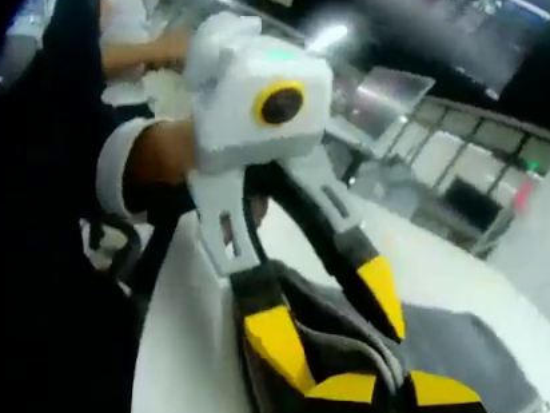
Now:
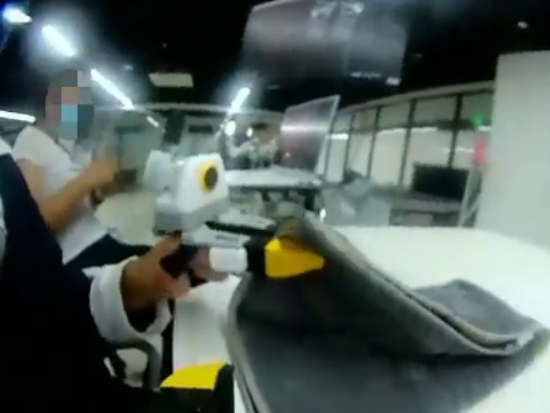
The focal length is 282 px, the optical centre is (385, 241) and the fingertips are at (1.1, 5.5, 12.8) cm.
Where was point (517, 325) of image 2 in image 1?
[526, 392]
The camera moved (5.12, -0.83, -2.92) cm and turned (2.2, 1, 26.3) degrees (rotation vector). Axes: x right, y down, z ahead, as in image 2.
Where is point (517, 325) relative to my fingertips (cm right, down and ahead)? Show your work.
Same point in image 1: (526, 392)
Lens distortion: too large to triangulate
Estimated depth ≈ 29.2 cm
Right of the camera ≈ 15.2 cm
Down from the camera ≈ 9.8 cm
From the fingertips = (right, down, depth) − fingertips = (15.2, 9.8, 29.2) − (1.1, 5.5, 12.8) = (14.1, 4.3, 16.4) cm
Between the fingers? no
